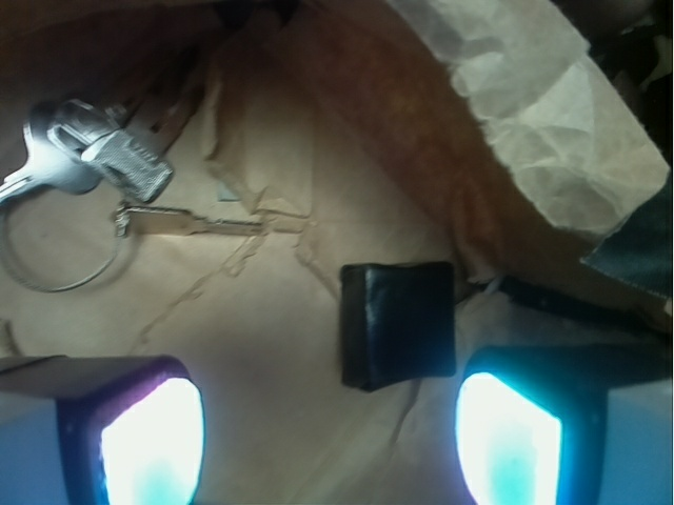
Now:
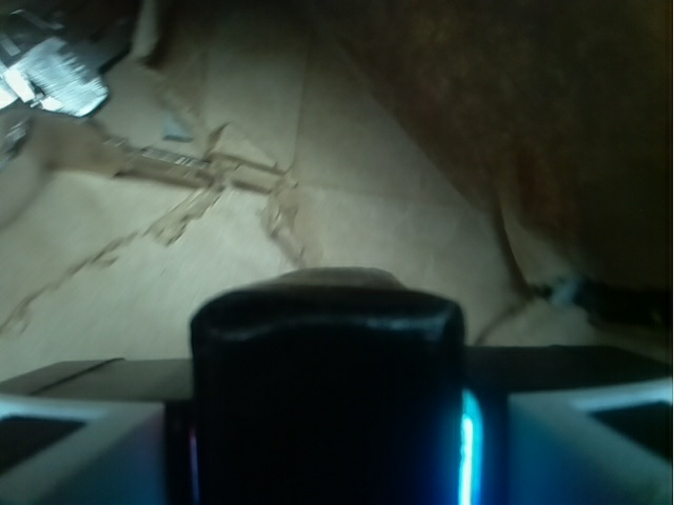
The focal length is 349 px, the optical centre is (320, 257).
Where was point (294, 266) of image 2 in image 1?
[321, 281]
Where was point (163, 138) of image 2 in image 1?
[219, 200]
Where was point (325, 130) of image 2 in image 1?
[331, 180]
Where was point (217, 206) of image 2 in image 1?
[265, 246]
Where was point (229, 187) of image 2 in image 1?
[271, 232]
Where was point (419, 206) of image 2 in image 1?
[399, 227]
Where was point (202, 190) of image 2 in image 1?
[254, 237]
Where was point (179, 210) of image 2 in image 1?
[239, 253]
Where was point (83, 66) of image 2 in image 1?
[151, 154]
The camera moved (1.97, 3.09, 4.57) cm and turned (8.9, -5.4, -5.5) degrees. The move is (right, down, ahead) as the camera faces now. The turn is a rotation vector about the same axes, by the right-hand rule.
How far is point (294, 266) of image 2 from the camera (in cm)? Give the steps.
In image 1: (321, 281)
Lens distortion: small
Without the rotation = (321, 281) rotated by (-8.9, 5.4, 5.5) degrees = (349, 338)
Shift in y = 338 - 266 = 72 px
Pixels from centre = 338 - 257 = 81 px
Depth = (focal length * move down - pixels from centre * move ahead) / shift = (349 * 3.09 - 81 * 4.57) / 72 = (1078.41 - 370.17) / 72 = 708.24 / 72 = 9.8 cm
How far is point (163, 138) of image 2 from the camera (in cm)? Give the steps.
In image 1: (219, 200)
Lens distortion: small
Without the rotation = (219, 200) rotated by (-8.9, 5.4, 5.5) degrees = (258, 248)
Shift in y = 248 - 138 = 110 px
Pixels from centre = 248 - 257 = -9 px
Depth = (focal length * move down - pixels from centre * move ahead) / shift = (349 * 3.09 - (-9) * 4.57) / 110 = (1078.41 - (-41.13)) / 110 = 1119.54 / 110 = 10.2 cm
